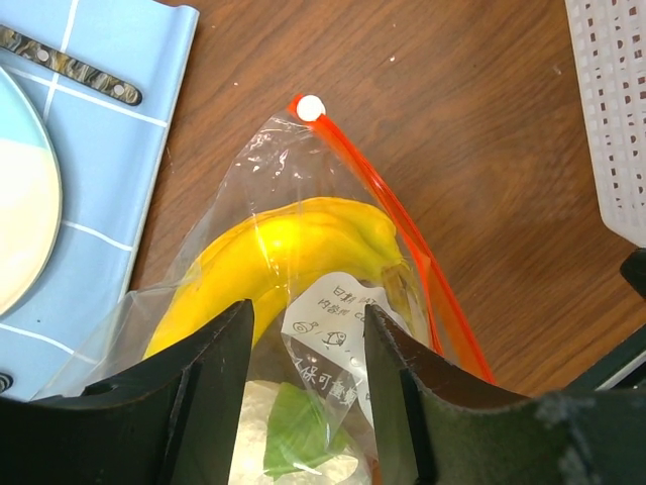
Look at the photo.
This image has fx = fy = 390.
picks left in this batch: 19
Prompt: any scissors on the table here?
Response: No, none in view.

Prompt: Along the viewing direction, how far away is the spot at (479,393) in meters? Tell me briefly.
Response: The spot at (479,393) sits 0.069 m from the camera.

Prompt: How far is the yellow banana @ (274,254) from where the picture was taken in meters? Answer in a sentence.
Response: In camera coordinates, the yellow banana @ (274,254) has a depth of 0.207 m.

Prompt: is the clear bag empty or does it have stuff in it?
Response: The clear bag has stuff in it.

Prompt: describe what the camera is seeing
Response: Two black gripper fingers are over a clear plastic bag with a red-orange zip and yellow bananas inside, on a brown wood-grain table with a blue cloth and part of a plate at the left.

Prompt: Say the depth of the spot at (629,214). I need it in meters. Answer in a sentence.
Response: The distance between the lens and the spot at (629,214) is 0.251 m.

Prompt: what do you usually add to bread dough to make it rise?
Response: Yeast

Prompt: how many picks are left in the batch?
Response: There are 19 picks left.

